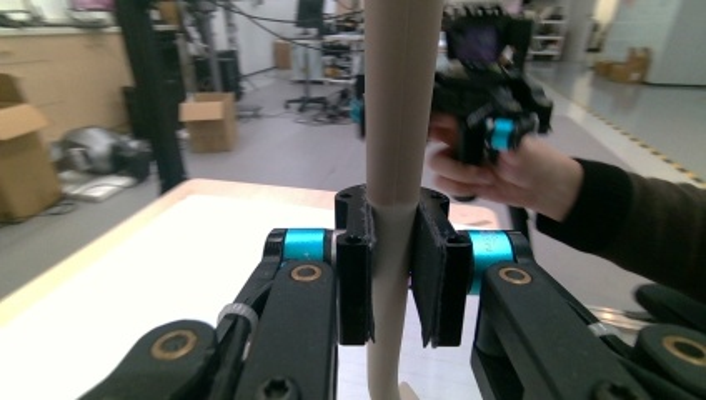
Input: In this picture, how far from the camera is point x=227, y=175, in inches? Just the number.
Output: 91.1
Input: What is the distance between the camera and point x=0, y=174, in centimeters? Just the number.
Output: 166.9
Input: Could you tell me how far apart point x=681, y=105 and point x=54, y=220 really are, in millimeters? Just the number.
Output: 5445
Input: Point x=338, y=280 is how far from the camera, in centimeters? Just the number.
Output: 7.7
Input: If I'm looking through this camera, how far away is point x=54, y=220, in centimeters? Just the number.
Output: 177.8
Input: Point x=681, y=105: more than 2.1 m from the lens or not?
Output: Yes.
